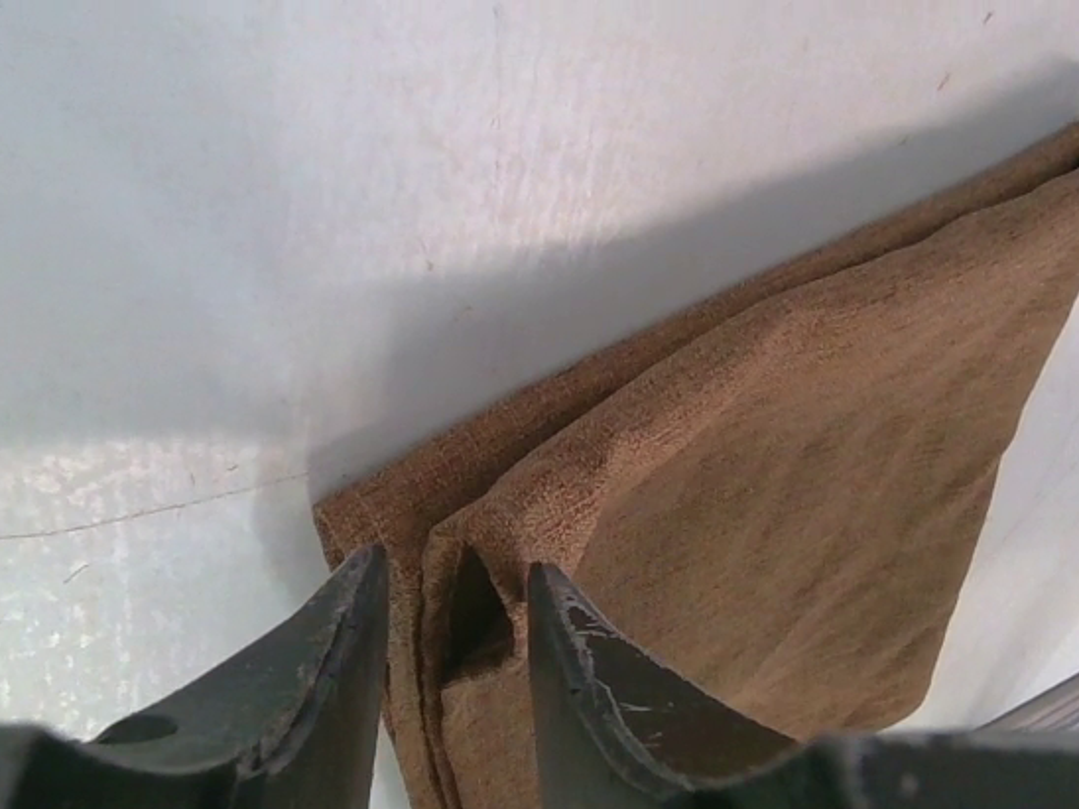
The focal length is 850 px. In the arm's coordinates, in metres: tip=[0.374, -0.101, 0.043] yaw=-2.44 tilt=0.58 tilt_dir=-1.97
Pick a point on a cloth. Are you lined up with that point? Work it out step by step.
Cloth: at (741, 467)
Where the gripper would land: (380, 489)
Offset right in the picture ~ 0.105 m
Offset up in the picture ~ -0.031 m (measured parallel to the ground, though from here the point appears above the landing spot)
Picture right, in the arm's axes = (cos(yaw), sin(yaw)) = (cos(-2.44), sin(-2.44)) = (-0.764, -0.645)
Picture up, in the arm's axes = (-sin(yaw), cos(yaw)) = (0.645, -0.764)
Move = offset right * picture right + offset up * picture up = 0.105 * (-0.764, -0.645) + (-0.031) * (0.645, -0.764) = (-0.100, -0.044) m
New position = tip + move = (0.374, -0.101) + (-0.100, -0.044) = (0.274, -0.145) m
Distance to move = sqrt((-0.100)**2 + (-0.044)**2) = 0.109 m
Lined up (within 0.02 m)? 0.109 >= 0.02, so no
